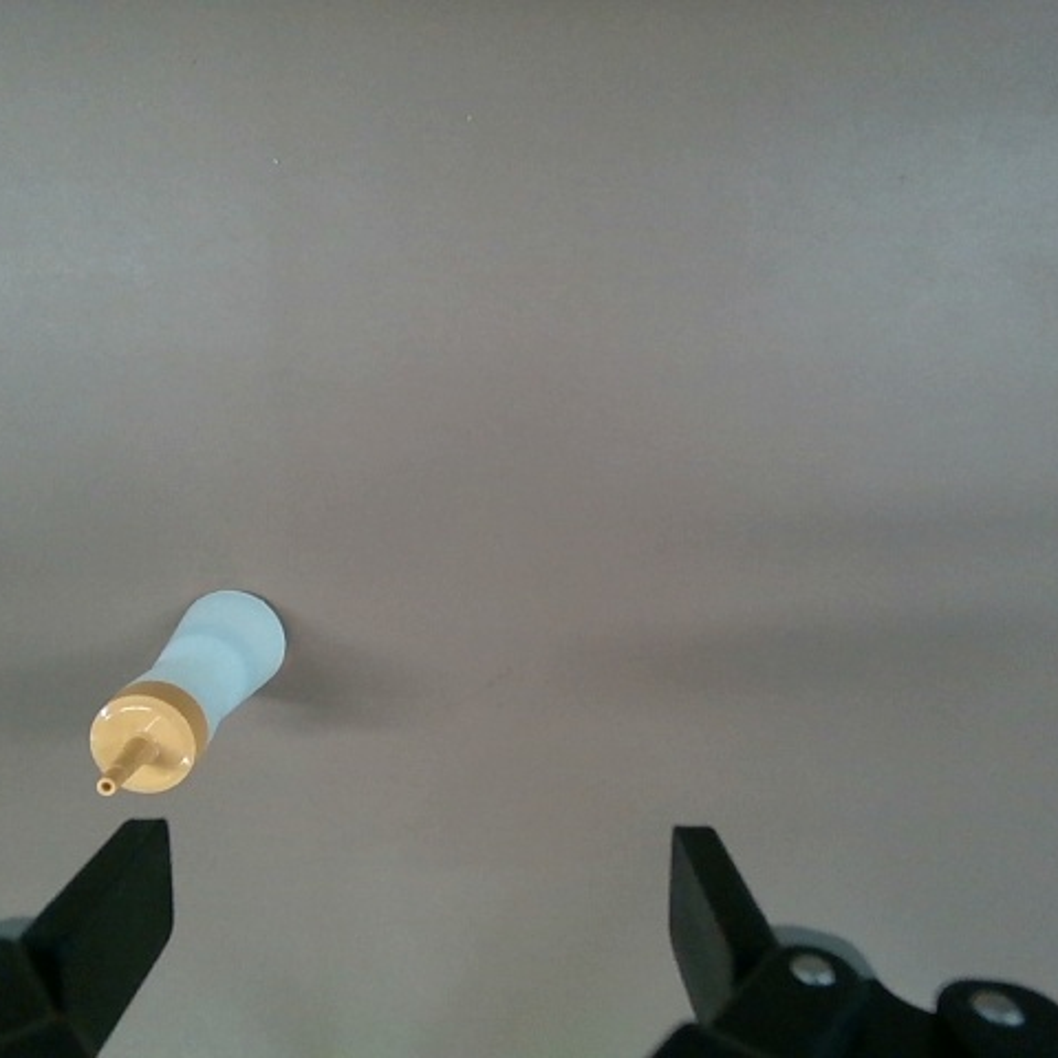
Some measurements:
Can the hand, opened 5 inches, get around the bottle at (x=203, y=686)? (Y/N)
Y.
